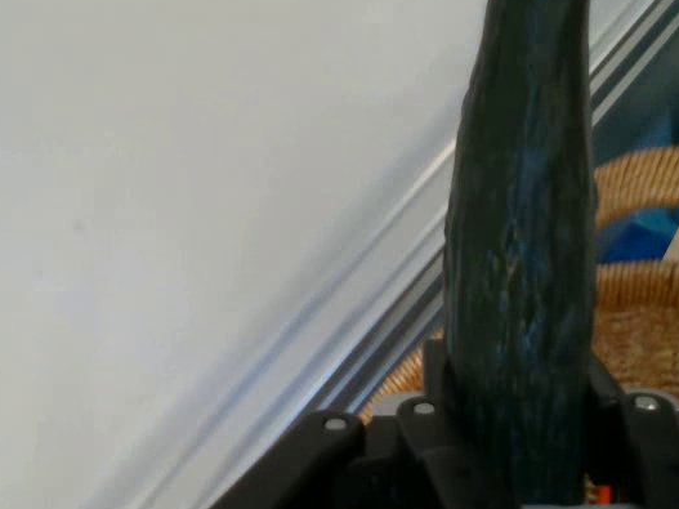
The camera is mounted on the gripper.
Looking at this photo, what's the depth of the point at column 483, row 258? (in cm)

13.3 cm from the camera.

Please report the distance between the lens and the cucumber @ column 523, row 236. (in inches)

5.1 in or so.

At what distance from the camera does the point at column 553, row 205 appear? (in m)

I'd say 0.128 m.

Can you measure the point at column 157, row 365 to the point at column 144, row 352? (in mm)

Somewhere around 15 mm.

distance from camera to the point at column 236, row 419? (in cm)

Its depth is about 49.3 cm.

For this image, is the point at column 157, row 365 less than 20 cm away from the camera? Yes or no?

no

